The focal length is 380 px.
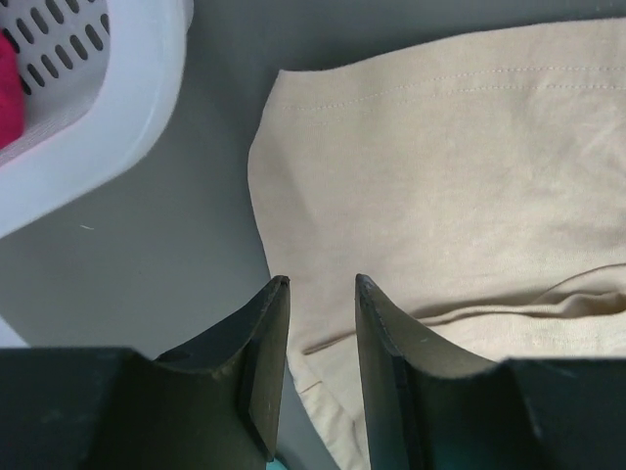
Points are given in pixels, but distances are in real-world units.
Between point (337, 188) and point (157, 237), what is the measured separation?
0.107m

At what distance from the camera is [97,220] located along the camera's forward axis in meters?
0.216

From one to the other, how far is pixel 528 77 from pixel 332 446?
0.867ft

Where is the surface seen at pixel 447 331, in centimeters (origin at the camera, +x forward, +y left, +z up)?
(21.3, -7.3, -5.4)

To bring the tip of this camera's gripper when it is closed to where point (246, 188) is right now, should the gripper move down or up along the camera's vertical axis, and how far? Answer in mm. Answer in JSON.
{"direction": "up", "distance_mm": 43}

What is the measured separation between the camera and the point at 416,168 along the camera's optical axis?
0.578ft

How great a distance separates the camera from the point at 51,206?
9.1 centimetres

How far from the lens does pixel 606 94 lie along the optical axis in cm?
15.1

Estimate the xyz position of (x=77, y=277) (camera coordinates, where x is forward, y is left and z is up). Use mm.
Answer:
(238, 151, -26)

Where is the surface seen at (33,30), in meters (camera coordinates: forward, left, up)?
(0.171, 0.129, 0.093)

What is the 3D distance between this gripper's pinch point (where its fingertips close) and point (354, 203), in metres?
0.055

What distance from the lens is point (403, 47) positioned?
15.4 centimetres

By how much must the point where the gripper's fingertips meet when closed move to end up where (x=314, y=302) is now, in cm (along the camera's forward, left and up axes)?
(7.1, 0.3, -1.9)

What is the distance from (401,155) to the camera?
0.572ft

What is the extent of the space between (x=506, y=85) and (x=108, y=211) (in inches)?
8.20

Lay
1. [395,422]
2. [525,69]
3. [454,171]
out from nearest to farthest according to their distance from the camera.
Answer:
[395,422] → [525,69] → [454,171]

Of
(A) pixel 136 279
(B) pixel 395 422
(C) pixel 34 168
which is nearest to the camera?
(B) pixel 395 422

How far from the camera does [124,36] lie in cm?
6.8

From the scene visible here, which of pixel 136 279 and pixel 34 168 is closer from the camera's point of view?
pixel 34 168

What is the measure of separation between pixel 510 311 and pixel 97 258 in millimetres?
238

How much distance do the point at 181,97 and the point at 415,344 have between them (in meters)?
0.153

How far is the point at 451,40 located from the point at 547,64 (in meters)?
0.039

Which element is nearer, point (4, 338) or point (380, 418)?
point (380, 418)

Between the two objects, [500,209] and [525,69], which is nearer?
[525,69]

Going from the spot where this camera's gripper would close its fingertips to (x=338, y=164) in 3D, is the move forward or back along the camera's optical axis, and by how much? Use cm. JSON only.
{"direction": "forward", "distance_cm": 3.1}

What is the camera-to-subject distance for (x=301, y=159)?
18.2cm

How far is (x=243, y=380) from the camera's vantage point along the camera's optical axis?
0.063 m
